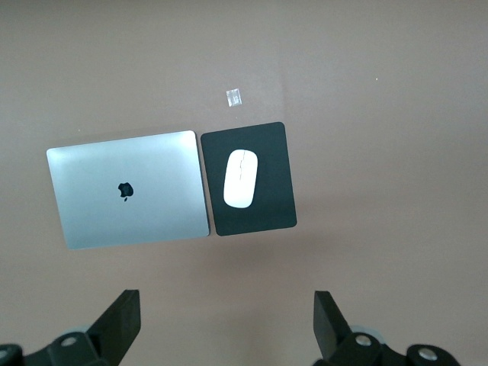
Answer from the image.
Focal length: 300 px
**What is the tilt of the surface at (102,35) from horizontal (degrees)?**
0

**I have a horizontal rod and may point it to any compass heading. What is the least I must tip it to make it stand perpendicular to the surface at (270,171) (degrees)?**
90

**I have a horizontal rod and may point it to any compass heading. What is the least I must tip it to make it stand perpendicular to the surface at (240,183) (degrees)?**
88

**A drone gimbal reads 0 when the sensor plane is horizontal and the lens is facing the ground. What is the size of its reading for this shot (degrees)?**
9

